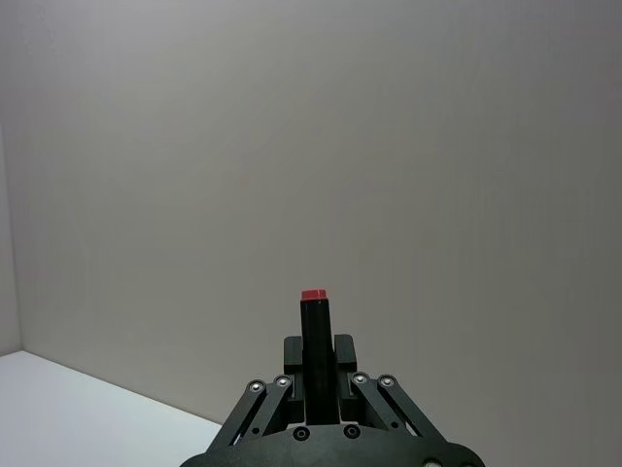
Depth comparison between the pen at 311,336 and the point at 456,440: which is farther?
point at 456,440

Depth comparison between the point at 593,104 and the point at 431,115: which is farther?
point at 431,115

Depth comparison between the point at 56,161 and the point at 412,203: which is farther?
point at 56,161

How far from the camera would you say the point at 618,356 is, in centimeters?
28.1

